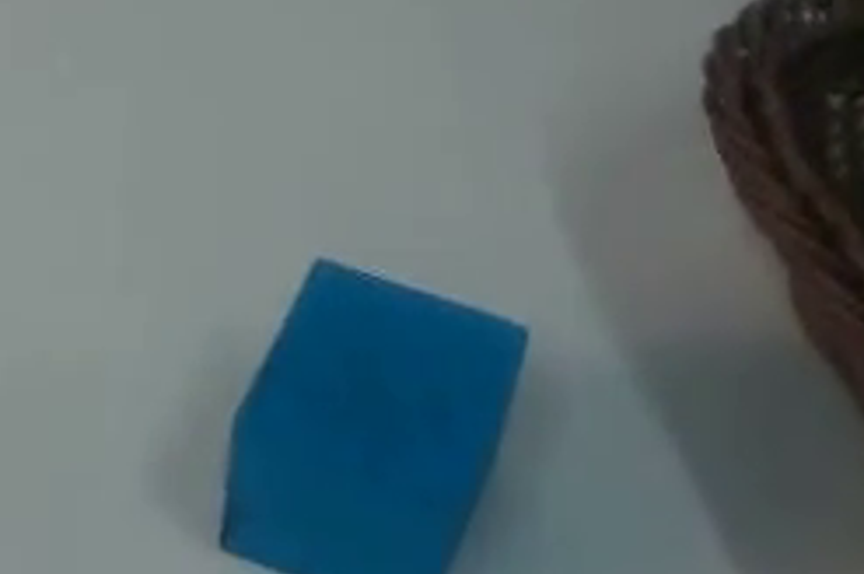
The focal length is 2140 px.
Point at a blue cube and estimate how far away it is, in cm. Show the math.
Location: (365, 428)
Edges: (248, 393), (485, 479)
Size in the image = √((485 − 248)² + (479 − 393)²) = 252 px
Real size ≈ 5.1 cm
Depth = focal length × real size / size in the image = 2140 × 5.1 / 252 = 43.3 cm
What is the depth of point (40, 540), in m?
0.473
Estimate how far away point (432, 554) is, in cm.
44.1
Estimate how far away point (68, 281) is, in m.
0.517
